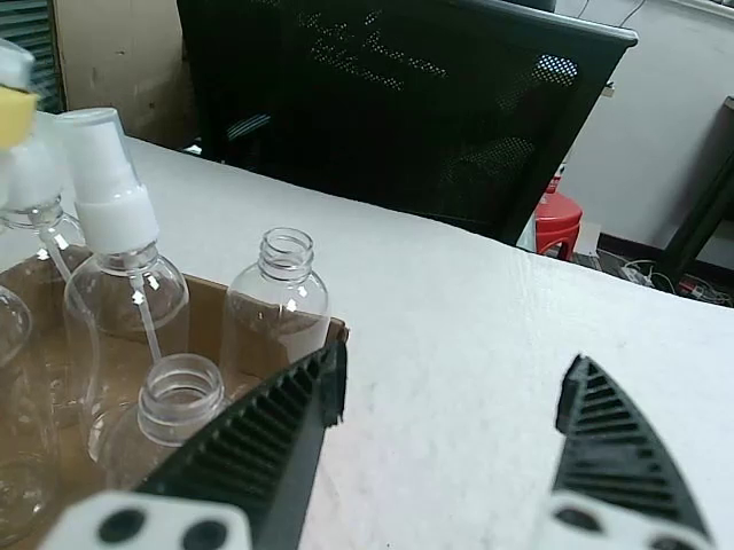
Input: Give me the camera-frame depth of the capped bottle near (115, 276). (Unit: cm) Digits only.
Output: 16.6
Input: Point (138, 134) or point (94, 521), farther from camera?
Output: point (138, 134)
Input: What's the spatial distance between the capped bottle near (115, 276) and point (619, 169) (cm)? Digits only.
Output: 212.5
